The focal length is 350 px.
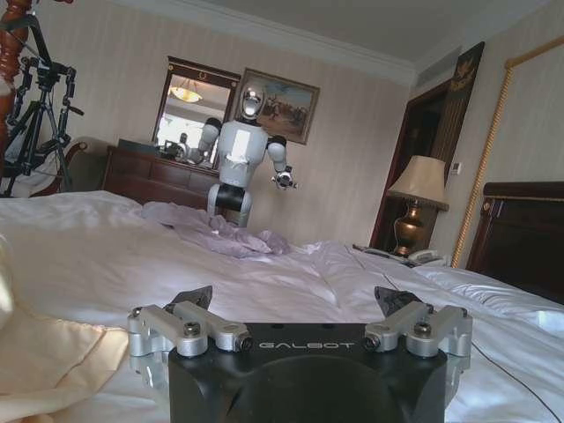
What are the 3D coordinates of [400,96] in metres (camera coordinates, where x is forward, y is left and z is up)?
(3.664, -1.309, 1.254)

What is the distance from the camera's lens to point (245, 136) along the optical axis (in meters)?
2.004

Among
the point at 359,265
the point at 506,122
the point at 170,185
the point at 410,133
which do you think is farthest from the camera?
the point at 410,133

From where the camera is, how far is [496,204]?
188.4 centimetres

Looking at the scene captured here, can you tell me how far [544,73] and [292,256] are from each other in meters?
1.737

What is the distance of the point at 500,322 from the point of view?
2.506 ft

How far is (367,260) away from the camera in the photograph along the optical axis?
1.400 metres

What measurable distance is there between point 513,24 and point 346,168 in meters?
1.838

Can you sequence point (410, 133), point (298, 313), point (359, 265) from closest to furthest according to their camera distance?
1. point (298, 313)
2. point (359, 265)
3. point (410, 133)

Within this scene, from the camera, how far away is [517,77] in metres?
2.057

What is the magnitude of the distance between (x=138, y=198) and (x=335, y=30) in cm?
246.8

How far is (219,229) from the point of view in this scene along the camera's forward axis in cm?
137.2

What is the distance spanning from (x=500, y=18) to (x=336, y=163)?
71.25 inches

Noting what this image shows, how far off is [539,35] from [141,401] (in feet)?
8.530

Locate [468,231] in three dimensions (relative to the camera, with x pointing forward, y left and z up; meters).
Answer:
(2.171, -1.206, -0.110)

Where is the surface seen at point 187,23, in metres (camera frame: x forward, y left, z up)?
(3.466, 0.916, 1.931)

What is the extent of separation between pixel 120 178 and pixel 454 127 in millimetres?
2812

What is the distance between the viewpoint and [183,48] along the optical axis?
137.21 inches

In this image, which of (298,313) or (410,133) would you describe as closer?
(298,313)

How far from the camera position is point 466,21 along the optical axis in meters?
2.709

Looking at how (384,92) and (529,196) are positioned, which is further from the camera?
(384,92)

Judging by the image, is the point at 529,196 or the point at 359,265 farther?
the point at 529,196

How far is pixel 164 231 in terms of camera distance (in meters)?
1.221
